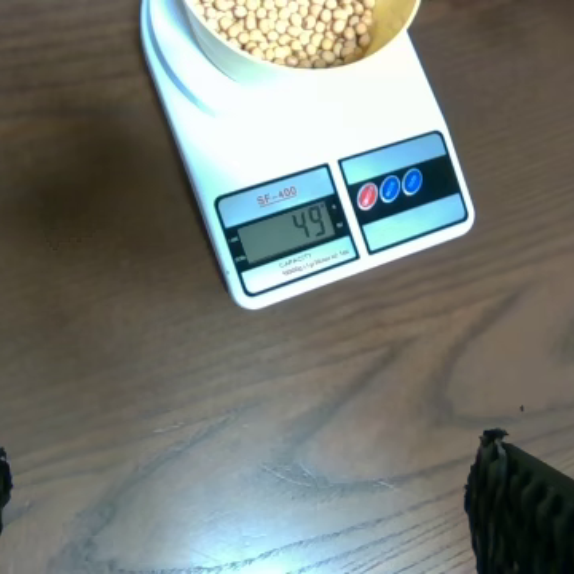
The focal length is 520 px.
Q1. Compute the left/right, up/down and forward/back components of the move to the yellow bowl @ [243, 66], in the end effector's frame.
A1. Left 0.1 centimeters; up 5.9 centimeters; forward 18.2 centimeters

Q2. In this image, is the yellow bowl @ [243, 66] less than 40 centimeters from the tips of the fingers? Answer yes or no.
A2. Yes

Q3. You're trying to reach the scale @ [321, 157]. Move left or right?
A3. Right

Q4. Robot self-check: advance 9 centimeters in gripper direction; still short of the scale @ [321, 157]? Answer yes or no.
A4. Yes

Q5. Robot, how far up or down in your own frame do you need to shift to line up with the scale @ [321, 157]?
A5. Up 1.2 centimeters

